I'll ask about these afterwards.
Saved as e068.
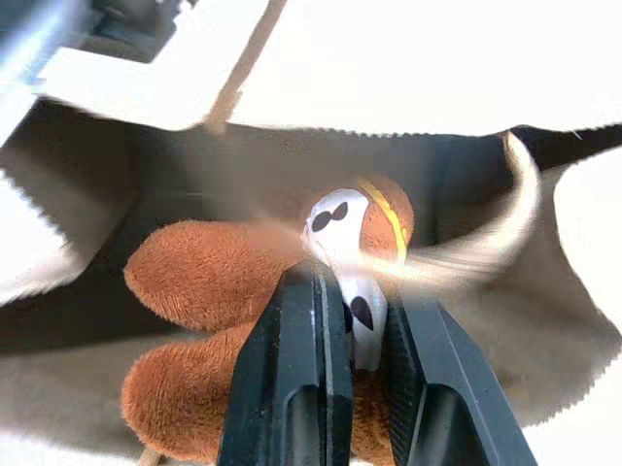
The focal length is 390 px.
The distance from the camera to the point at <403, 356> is 67 millimeters.
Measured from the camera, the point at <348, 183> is 101 millimeters away.
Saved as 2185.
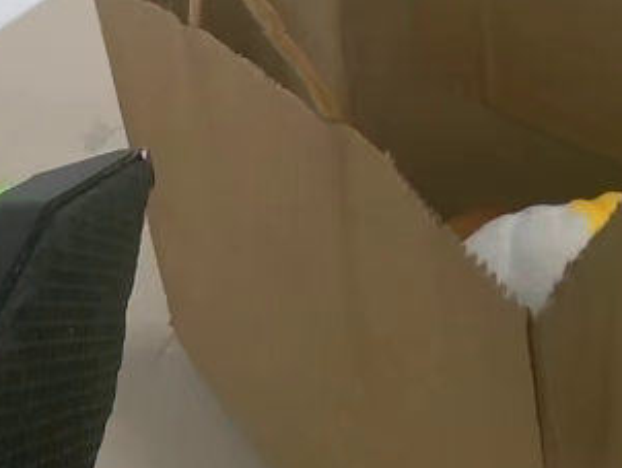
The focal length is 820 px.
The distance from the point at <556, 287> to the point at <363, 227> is 40 millimeters.
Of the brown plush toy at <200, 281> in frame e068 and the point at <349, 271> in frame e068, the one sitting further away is the brown plush toy at <200, 281> in frame e068.
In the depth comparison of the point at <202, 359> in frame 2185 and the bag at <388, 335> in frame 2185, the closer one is the bag at <388, 335> in frame 2185.
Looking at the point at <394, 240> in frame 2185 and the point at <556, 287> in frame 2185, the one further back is the point at <394, 240> in frame 2185.
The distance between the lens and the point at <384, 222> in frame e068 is 91 millimeters.
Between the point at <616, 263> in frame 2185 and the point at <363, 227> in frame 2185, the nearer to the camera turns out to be the point at <616, 263> in frame 2185.
